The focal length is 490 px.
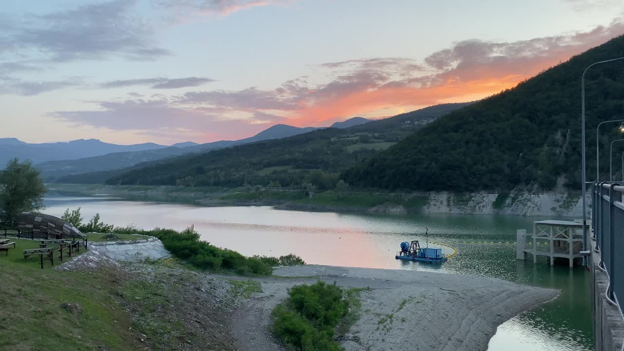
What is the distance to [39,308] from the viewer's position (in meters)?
11.2

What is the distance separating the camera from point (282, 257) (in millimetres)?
36000

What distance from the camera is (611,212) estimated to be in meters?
8.09

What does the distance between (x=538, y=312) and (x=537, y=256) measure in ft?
56.3

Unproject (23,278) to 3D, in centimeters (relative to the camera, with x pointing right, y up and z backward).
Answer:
(-747, -265, -1267)

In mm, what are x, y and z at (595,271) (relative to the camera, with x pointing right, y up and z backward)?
(6688, -2260, -11555)

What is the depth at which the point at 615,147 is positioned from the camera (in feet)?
246

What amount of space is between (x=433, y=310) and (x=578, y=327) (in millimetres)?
6346

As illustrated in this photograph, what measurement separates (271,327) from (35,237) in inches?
391

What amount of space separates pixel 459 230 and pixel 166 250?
140 ft

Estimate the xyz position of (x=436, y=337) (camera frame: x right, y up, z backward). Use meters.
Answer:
(4.86, -6.35, -19.19)

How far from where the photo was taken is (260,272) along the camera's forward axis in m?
24.9

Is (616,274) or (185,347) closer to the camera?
(616,274)

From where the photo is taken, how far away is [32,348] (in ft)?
30.8

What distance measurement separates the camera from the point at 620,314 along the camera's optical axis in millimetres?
7180

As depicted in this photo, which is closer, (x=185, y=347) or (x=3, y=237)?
(x=185, y=347)

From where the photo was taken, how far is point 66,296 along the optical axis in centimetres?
1261

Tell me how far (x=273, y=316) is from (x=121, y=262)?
20.3 feet

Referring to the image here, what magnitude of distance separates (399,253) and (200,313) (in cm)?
2775

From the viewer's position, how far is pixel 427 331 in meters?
19.4

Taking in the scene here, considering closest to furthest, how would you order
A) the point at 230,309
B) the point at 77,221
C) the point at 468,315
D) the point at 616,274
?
1. the point at 616,274
2. the point at 230,309
3. the point at 468,315
4. the point at 77,221

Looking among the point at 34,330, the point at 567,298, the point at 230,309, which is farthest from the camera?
the point at 567,298

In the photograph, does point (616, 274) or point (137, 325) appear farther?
point (137, 325)
